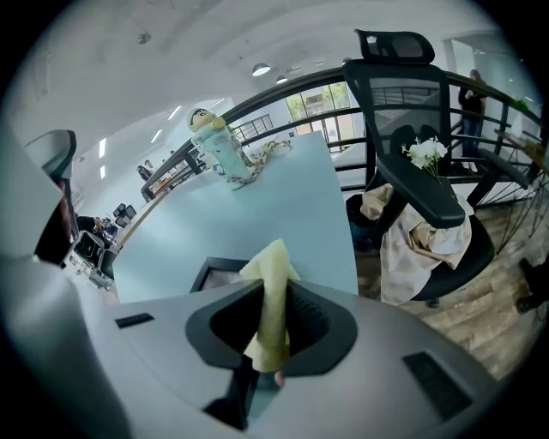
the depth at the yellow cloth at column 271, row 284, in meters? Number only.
0.093

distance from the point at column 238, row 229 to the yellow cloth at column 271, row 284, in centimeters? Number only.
13.4

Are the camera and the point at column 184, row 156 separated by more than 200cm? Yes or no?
No

